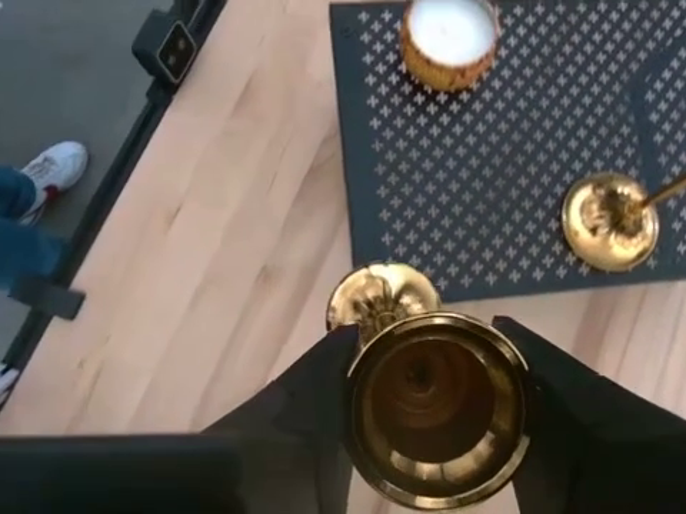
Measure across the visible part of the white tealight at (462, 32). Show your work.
Actual span ≈ 5.3 cm
Edges: (410, 32), (495, 32)
Span in the image = 495 - 410 = 85 px
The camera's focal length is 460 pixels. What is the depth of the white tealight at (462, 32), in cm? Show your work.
Distance from the camera = focal length * actual span / span in the image = 460 * 5.3 / 85 = 28.7 cm
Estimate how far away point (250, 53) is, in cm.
45.9
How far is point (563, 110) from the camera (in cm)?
32.4
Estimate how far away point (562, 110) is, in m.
0.324
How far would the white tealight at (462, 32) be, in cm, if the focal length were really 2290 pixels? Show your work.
Distance from the camera = focal length * actual span / span in the image = 2290 * 5.3 / 85 = 142.8 cm
